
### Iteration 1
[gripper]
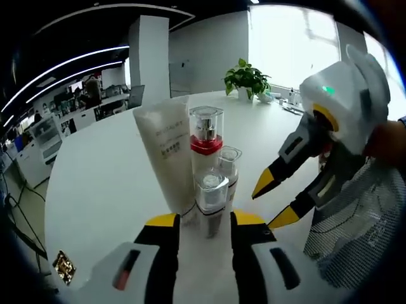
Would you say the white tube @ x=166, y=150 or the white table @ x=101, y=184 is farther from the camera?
white table
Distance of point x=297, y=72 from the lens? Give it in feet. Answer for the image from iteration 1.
5.0

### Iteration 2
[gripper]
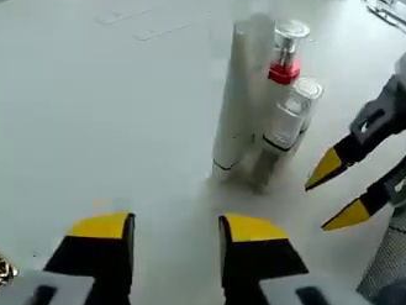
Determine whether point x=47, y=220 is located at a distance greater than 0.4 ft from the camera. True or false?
true
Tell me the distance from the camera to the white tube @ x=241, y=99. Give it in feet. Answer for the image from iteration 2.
0.6
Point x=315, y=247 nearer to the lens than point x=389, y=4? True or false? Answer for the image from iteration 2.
true

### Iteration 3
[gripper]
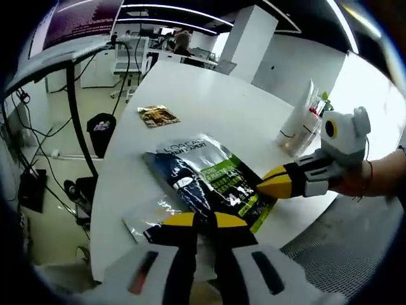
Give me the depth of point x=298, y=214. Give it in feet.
0.5
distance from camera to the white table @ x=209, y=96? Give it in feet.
1.3
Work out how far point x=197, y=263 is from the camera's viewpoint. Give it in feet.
0.3
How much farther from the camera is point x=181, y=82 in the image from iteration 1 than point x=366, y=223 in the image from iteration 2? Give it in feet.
10.0
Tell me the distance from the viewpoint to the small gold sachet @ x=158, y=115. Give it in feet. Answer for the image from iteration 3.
0.7
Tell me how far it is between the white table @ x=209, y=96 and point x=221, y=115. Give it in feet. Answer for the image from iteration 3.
0.4
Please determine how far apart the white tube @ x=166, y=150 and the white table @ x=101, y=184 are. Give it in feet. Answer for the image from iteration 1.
0.9
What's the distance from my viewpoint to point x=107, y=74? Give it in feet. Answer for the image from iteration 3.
5.1
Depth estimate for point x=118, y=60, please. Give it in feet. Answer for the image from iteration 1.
11.2
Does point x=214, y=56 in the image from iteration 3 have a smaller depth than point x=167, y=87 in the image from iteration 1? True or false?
false
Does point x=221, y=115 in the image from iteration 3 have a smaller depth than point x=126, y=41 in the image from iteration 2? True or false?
true
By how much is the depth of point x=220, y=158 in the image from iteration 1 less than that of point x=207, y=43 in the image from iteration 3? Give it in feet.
12.1
